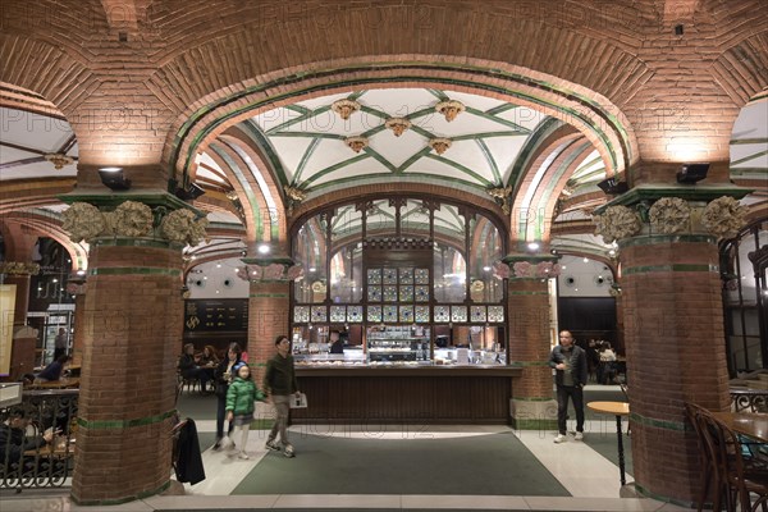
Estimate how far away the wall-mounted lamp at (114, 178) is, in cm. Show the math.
Edges: (100, 180), (130, 180)
True size ≈ 27.4 cm
Apparent size = 130 - 100 = 30 px
Focal length ≈ 500 px
Depth = focal length × true size / apparent size = 500 × 27.4 / 30 = 456.7 cm
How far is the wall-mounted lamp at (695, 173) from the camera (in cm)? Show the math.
Edges: (677, 173), (707, 173)
True size ≈ 27.0 cm
Apparent size = 707 - 677 = 30 px
Depth = focal length × true size / apparent size = 500 × 27.0 / 30 = 450.0 cm
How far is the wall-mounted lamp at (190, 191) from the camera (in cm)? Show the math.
Edges: (177, 196), (202, 188)
True size ≈ 27.5 cm
Apparent size = √((202 - 177)² + (196 - 188)²) = 26 px
Depth = focal length × true size / apparent size = 500 × 27.5 / 26 = 528.8 cm
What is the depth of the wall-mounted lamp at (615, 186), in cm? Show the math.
Edges: (597, 185), (628, 185)
True size ≈ 30.7 cm
Apparent size = 628 - 597 = 31 px
Depth = focal length × true size / apparent size = 500 × 30.7 / 31 = 495.2 cm
